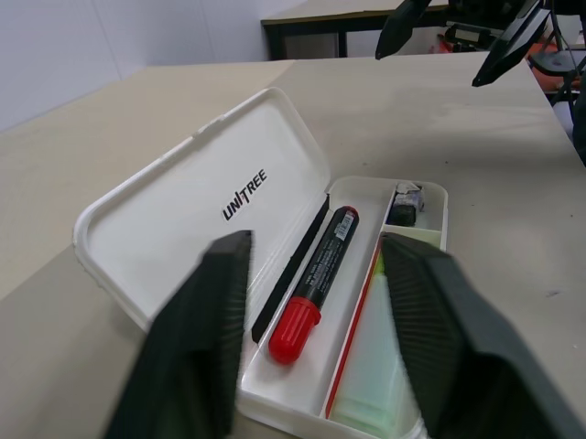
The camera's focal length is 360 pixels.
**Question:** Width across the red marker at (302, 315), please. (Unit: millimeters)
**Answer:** 17 mm

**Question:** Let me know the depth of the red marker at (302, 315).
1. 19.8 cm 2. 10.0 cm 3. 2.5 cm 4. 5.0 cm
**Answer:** 1. 19.8 cm

